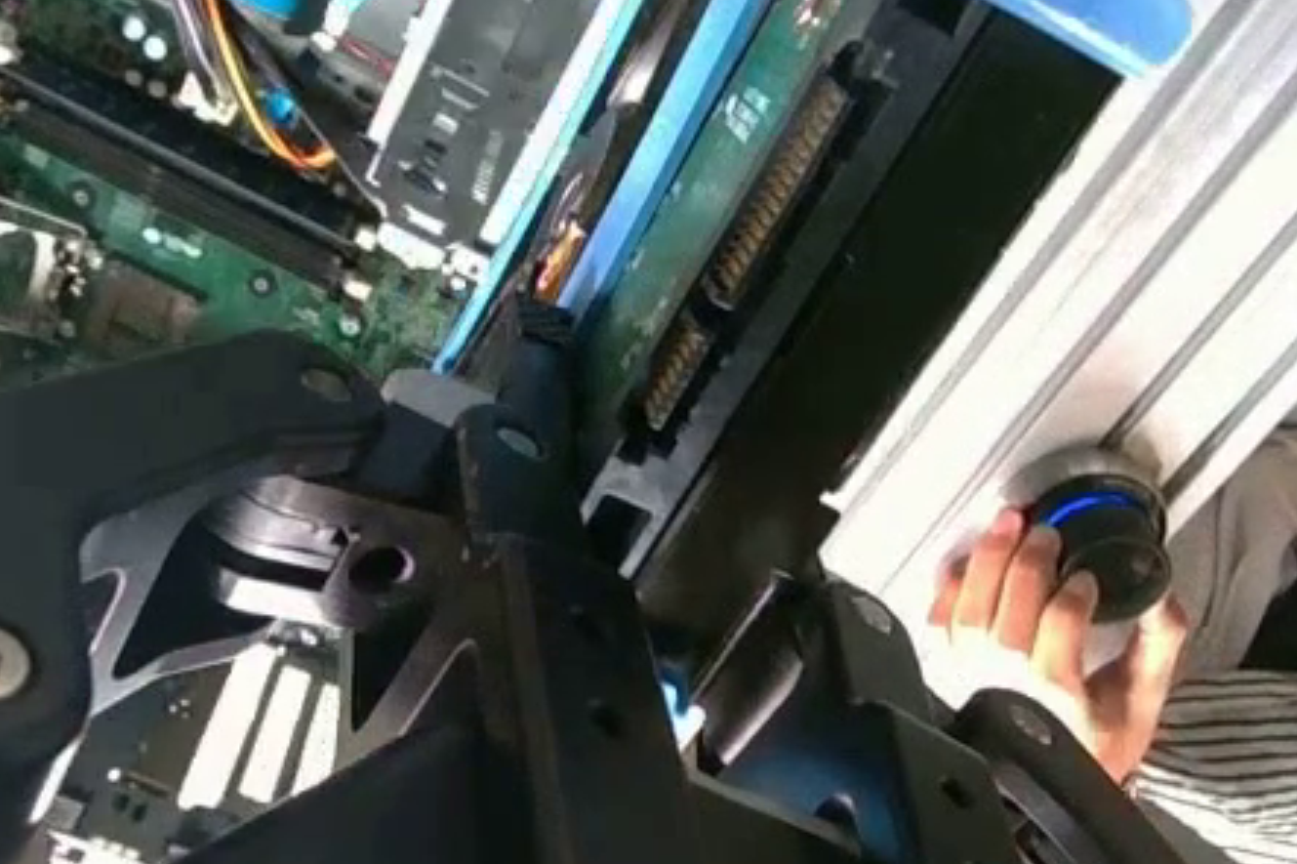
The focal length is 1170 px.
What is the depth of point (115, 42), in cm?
41.6
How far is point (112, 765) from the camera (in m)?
0.448
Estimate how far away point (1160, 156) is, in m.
0.447
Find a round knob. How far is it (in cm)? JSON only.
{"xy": [1108, 516], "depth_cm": 48.7}
